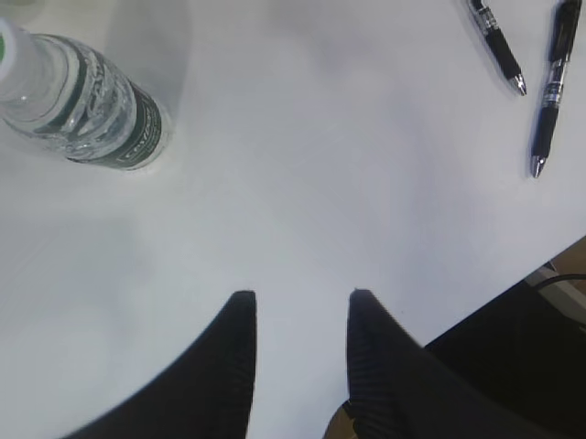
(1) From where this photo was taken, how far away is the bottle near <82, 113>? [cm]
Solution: Approx. 22.6 centimeters
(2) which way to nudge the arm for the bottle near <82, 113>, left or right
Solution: Left
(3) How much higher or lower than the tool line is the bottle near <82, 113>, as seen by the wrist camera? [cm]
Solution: Up by 3.3 centimeters
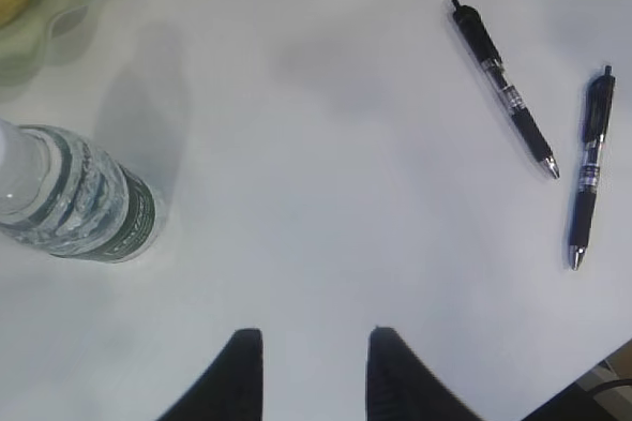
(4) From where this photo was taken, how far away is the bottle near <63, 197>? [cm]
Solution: Approx. 23.7 centimeters
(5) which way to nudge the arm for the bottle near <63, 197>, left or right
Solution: Left
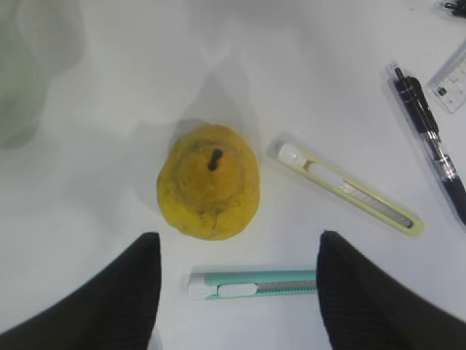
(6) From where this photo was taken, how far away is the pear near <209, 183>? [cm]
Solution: Approx. 18.3 centimeters
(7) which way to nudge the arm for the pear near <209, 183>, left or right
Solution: Left
